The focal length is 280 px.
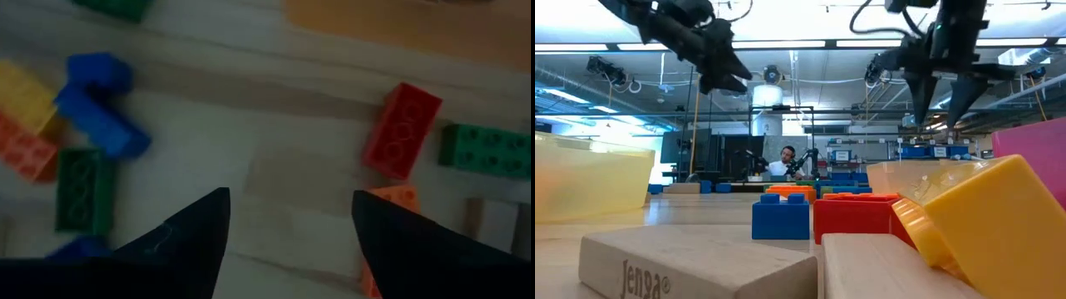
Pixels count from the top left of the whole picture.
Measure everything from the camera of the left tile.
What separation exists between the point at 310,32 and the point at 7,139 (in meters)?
0.253

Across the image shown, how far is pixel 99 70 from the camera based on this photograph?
204mm

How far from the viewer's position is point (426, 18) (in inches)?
8.70

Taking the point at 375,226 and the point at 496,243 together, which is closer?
the point at 375,226

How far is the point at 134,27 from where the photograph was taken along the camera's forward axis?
23.8 centimetres

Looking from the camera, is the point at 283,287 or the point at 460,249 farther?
the point at 283,287

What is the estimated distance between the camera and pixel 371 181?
21.8 centimetres

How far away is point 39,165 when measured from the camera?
0.704ft

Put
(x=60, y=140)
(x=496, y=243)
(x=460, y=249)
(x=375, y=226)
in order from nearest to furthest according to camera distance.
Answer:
(x=460, y=249) → (x=375, y=226) → (x=496, y=243) → (x=60, y=140)

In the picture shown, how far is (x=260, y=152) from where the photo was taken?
22.5cm

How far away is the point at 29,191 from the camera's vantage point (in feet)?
0.770

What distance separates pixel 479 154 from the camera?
0.196 meters

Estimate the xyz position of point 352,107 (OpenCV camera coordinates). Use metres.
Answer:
(0.069, -0.033, 0.222)

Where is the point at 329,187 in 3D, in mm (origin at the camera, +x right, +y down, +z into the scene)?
(50, 30, 220)

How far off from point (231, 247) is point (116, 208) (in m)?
0.100

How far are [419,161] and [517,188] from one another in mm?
75

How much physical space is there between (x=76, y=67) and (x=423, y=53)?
0.868 feet

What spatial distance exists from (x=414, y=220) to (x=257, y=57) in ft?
0.610

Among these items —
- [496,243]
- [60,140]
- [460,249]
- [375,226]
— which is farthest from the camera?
[60,140]

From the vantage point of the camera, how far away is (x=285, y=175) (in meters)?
0.222

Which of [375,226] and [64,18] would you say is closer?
[375,226]

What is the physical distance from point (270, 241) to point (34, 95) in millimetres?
216

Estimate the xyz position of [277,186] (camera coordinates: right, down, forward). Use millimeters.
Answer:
(10, 29, 222)
